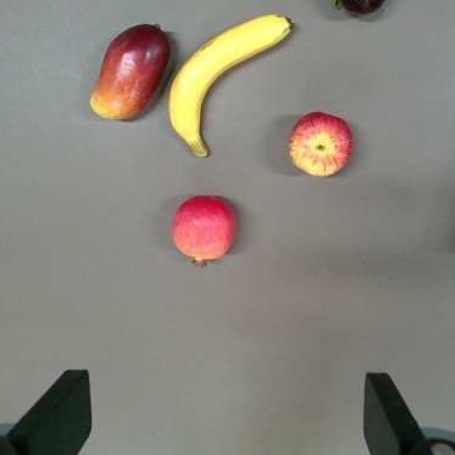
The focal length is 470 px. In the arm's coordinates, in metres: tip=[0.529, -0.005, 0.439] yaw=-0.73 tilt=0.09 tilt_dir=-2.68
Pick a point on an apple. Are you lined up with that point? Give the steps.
Apple: at (319, 145)
Where the gripper would land: (260, 210)
Offset right in the image ≈ 0.070 m
Offset up in the image ≈ 0.083 m
Image right, in the arm's axes = (cos(yaw), sin(yaw)) = (cos(-0.73), sin(-0.73)) = (0.745, -0.667)
Image up, in the arm's axes = (-sin(yaw), cos(yaw)) = (0.667, 0.745)
Move = offset right * image right + offset up * image up = 0.070 * (0.745, -0.667) + 0.083 * (0.667, 0.745) = (0.108, 0.015) m
New position = tip + move = (0.529, -0.005) + (0.108, 0.015) = (0.637, 0.010) m
Distance to move = sqrt(0.108^2 + 0.015^2) = 0.109 m
Lined up (within 0.02 m)? 0.109 >= 0.02, so no
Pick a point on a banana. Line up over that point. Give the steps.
Banana: at (210, 71)
Where the gripper would land: (260, 210)
Offset right in the image ≈ -0.053 m
Offset up in the image ≈ 0.169 m
Image right, in the arm's axes = (cos(yaw), sin(yaw)) = (cos(-0.73), sin(-0.73)) = (0.745, -0.667)
Image up, in the arm's axes = (-sin(yaw), cos(yaw)) = (0.667, 0.745)
Move = offset right * image right + offset up * image up = -0.053 * (0.745, -0.667) + 0.169 * (0.667, 0.745) = (0.073, 0.161) m
New position = tip + move = (0.529, -0.005) + (0.073, 0.161) = (0.602, 0.156) m
Distance to move = sqrt(0.073^2 + 0.161^2) = 0.177 m
Lined up to begin with (within 0.02 m)? 0.177 >= 0.02, so no
